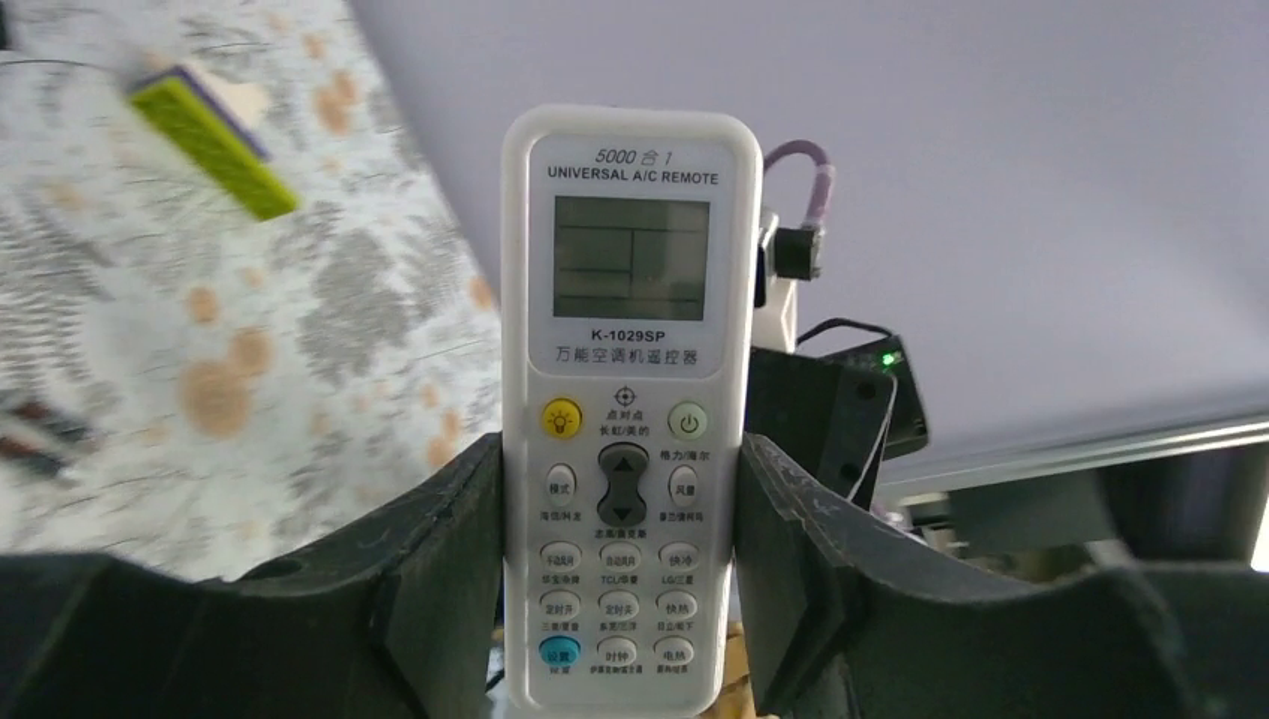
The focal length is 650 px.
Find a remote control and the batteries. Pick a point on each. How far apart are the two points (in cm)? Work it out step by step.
Remote control: pixel (627, 343), depth ~ 12.4 cm
Batteries: pixel (35, 433), depth ~ 27.7 cm
Difference across the image ~ 26.2 cm
Depth difference = 27.7 - 12.4 = 15.3 cm
Total distance = sqrt(difference across the image**2 + depth difference**2) = sqrt(26.2**2 + 15.3**2) = 30.3 cm
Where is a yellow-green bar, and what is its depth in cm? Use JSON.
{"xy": [208, 126], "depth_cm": 36.8}
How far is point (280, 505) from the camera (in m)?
0.394
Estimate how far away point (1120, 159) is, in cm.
61.7
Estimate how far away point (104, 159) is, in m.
0.335
